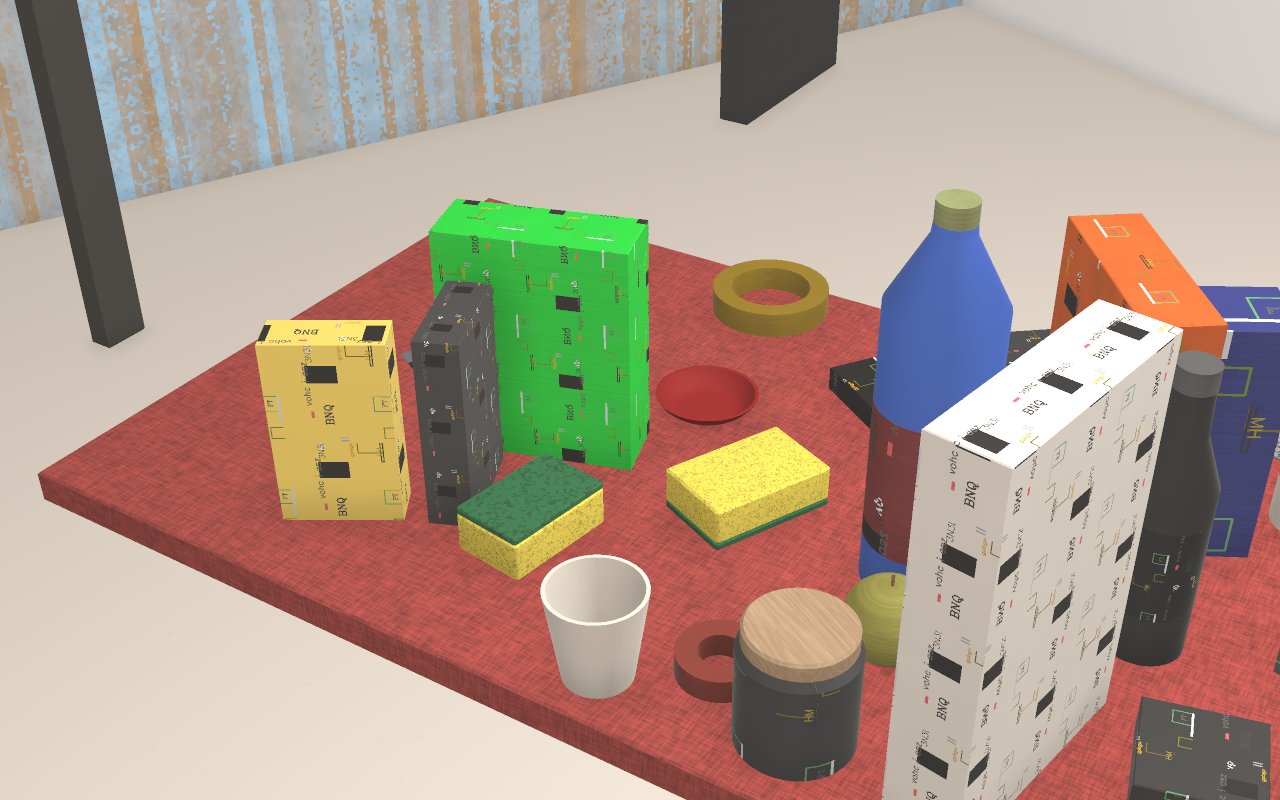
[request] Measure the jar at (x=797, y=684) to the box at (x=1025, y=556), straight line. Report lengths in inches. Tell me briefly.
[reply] Looks like 7.2 in.
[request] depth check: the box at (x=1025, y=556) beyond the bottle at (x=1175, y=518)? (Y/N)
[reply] N
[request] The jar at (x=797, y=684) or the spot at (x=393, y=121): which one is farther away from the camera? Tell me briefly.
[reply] That's the spot at (x=393, y=121).
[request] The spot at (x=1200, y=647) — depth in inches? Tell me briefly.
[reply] It's about 43.7 in away.
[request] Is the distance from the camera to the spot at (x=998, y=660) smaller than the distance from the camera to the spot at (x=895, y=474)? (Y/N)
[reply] Y
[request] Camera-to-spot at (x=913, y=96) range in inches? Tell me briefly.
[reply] The depth is 168.0 in.
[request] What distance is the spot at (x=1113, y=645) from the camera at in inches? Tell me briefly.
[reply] Maybe 40.5 in.
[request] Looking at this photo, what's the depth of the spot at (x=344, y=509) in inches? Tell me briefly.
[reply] That's 48.7 in.
